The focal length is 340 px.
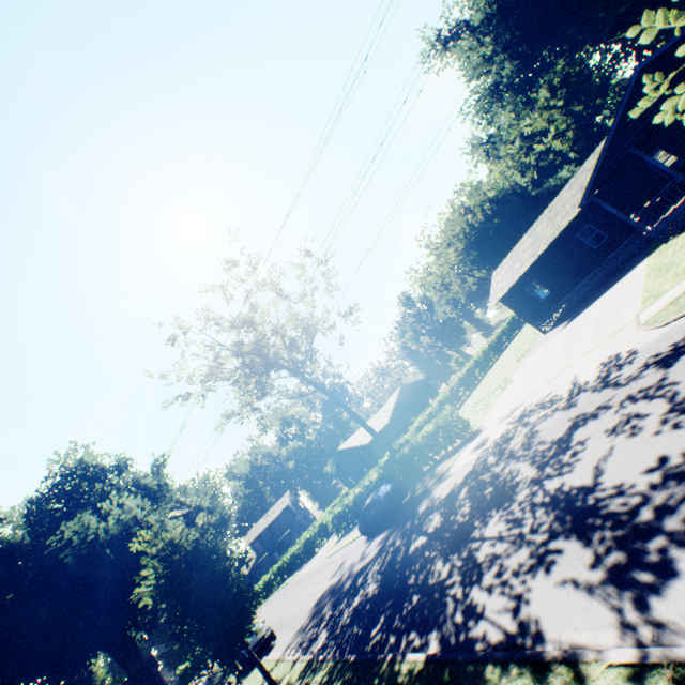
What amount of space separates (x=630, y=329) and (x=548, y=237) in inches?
612

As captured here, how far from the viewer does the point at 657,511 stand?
5.04 m

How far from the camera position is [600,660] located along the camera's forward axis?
12.8 ft

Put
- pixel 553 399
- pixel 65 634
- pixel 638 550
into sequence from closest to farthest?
1. pixel 638 550
2. pixel 553 399
3. pixel 65 634

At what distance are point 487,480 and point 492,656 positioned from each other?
7.24 metres

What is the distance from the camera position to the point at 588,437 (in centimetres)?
846

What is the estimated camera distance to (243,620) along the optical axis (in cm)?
1216

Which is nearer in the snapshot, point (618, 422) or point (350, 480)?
point (618, 422)

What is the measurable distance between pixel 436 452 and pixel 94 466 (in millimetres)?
38753

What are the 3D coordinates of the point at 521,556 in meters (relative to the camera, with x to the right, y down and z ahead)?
(3.62, 4.32, 6.92)

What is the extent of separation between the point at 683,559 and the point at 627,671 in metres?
1.53

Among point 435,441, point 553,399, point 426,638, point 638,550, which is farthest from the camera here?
point 435,441

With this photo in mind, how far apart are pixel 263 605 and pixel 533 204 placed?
6455 centimetres

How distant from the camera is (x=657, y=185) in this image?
2047 cm

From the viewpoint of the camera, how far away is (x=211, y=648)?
11.7 m

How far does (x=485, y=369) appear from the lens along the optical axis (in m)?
44.5

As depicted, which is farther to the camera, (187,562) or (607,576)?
(187,562)

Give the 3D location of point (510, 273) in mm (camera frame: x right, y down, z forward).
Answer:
(13976, -5760, 28578)

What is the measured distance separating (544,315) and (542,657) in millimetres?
27130

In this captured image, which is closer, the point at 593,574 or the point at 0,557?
the point at 593,574

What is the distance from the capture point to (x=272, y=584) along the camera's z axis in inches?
1900

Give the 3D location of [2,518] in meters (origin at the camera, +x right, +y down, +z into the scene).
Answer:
(-33.52, 17.37, 33.78)

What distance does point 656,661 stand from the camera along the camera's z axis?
3459 mm
